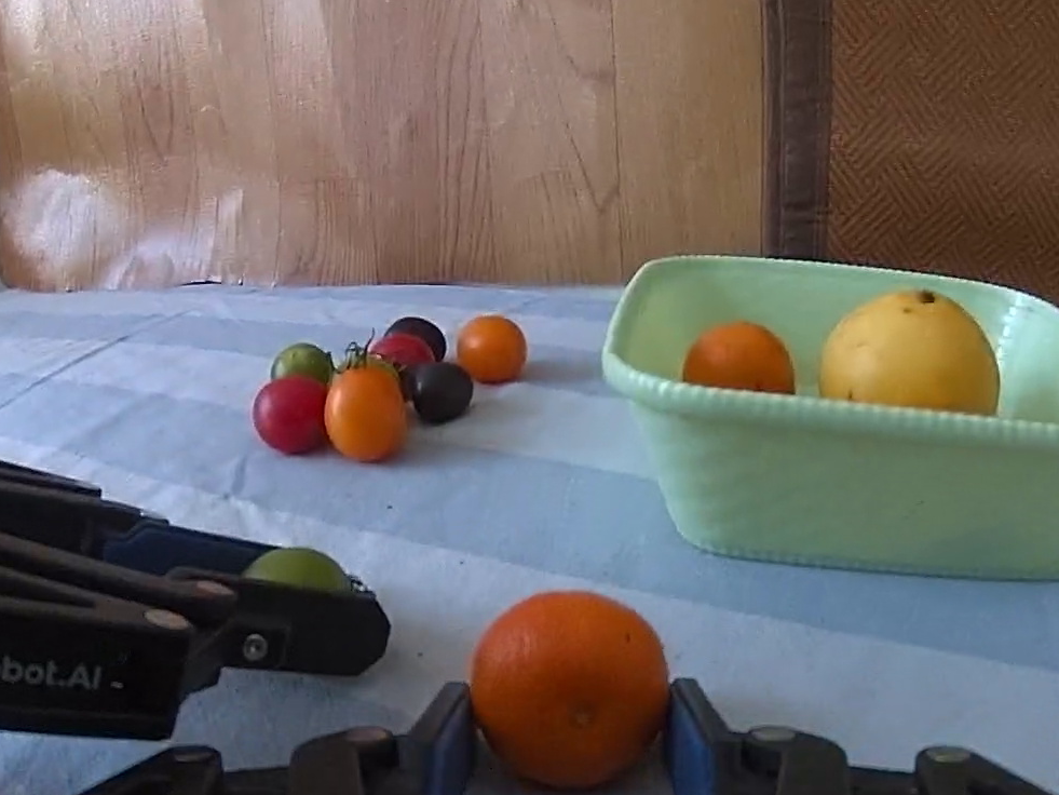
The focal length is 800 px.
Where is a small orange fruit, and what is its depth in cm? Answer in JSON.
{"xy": [569, 673], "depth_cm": 12.3}
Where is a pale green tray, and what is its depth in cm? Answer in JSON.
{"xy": [1024, 493], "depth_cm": 17.7}
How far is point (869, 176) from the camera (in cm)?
40.1
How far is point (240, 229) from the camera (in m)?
0.57
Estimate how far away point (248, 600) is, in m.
0.15
